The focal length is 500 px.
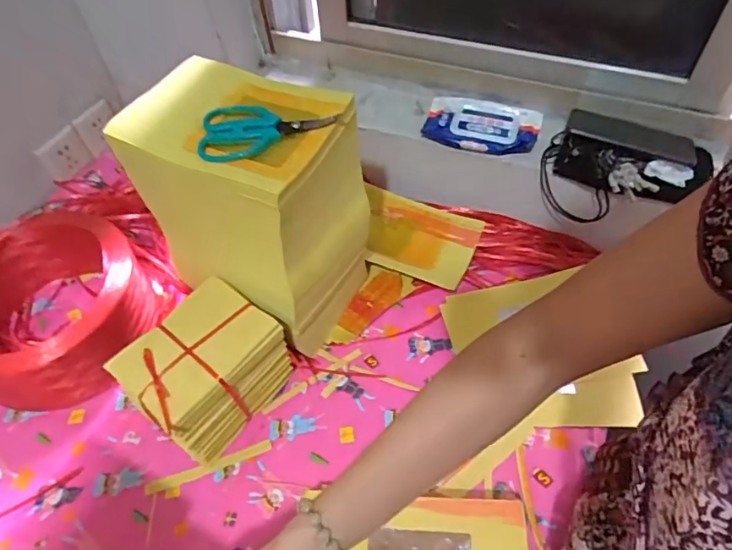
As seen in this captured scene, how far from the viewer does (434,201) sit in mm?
855

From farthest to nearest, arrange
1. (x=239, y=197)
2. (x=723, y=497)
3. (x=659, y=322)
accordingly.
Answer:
1. (x=239, y=197)
2. (x=659, y=322)
3. (x=723, y=497)

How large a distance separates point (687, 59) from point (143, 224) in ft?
2.783

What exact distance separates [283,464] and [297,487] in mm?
35

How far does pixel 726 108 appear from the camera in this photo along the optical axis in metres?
0.651

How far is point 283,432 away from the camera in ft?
2.140

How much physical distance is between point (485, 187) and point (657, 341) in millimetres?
498

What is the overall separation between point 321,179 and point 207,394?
0.878 feet

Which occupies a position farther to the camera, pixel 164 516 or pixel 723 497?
pixel 164 516

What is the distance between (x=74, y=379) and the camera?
0.687 m

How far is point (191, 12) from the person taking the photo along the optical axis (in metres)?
0.823

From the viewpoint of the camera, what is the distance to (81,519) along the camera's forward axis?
60.3 cm

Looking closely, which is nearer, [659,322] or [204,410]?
[659,322]

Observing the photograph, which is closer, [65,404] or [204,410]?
[204,410]

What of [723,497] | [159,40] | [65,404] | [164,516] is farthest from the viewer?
[159,40]

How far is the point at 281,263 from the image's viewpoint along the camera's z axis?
556 millimetres

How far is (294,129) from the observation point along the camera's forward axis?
1.781 feet

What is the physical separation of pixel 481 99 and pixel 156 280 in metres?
0.582

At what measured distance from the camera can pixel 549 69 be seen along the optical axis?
708mm

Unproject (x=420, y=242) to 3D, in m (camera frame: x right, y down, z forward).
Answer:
(0.086, -0.051, 0.795)

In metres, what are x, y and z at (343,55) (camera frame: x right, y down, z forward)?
(-0.038, -0.374, 0.857)

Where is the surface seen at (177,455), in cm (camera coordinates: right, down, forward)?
(-23.7, 22.8, 63.4)

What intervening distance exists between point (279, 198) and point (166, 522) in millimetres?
413
